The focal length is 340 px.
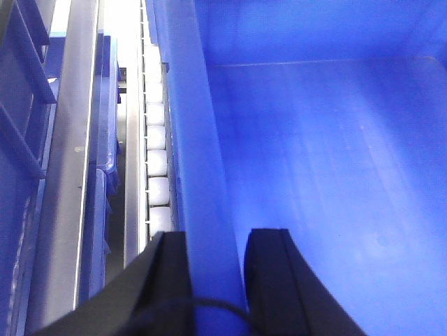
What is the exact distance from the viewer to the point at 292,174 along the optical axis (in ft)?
0.986

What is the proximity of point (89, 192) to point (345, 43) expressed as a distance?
312 mm

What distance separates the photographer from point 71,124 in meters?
0.394

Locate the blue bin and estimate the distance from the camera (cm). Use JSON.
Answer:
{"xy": [314, 176], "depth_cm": 30.6}

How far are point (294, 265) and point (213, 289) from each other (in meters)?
0.023

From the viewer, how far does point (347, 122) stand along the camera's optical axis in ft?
1.119

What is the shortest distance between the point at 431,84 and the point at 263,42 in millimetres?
195

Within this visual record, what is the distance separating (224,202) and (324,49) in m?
0.299

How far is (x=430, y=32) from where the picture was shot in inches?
14.45

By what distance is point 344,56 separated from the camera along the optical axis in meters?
0.373

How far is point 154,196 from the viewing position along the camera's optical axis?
37.8 cm

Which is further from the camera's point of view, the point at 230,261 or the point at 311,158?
the point at 311,158

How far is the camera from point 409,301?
0.262 meters

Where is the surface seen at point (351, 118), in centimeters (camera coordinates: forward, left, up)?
(34.3, -13.5, 3.3)

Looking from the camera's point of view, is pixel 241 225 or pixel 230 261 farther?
pixel 241 225

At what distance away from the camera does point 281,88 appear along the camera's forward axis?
354 mm

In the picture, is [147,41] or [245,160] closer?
[245,160]

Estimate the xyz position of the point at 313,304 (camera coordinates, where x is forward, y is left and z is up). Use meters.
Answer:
(0.076, -0.021, -0.033)

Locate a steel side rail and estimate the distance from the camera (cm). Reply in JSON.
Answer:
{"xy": [70, 155], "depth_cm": 37.3}
